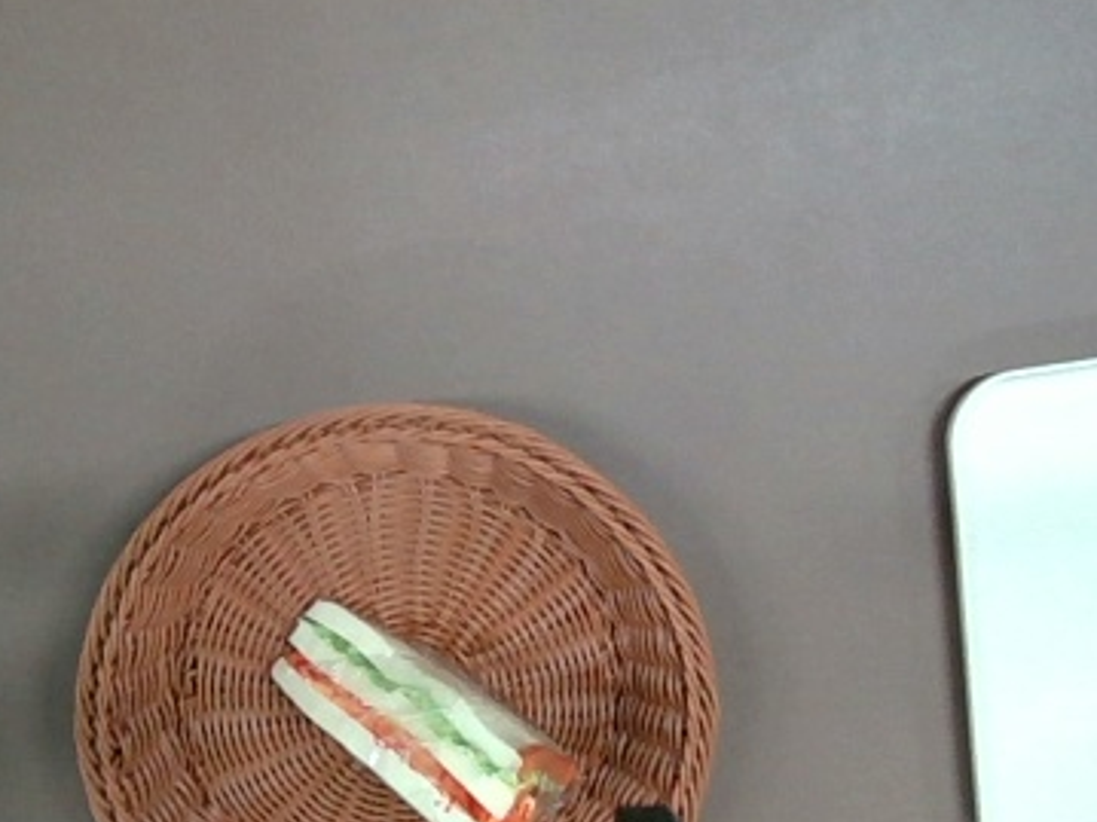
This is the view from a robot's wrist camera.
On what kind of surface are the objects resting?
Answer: The objects are resting on a plain grey surface.
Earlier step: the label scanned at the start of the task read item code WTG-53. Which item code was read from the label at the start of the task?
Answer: WTG-53
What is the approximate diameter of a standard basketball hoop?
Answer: Approximately 46 centimetres (18 inches)
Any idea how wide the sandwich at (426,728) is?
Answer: 55 millimetres.
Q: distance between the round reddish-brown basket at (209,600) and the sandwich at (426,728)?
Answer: 138 millimetres.
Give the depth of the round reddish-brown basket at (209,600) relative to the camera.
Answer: 577 millimetres.
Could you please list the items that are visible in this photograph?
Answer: The visible items are a woven basket, a wrapped sandwich, a pale object with rounded corners, and part of a small black object.
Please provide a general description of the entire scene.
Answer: The photograph shows a round, reddish-brown woven basket holding a wrapped sandwich with visible green and red fillings. A pale, flat-looking object with rounded corners lies at the right edge, and a small black object is partly visible at the bottom. The surrounding surface is plain and grey.
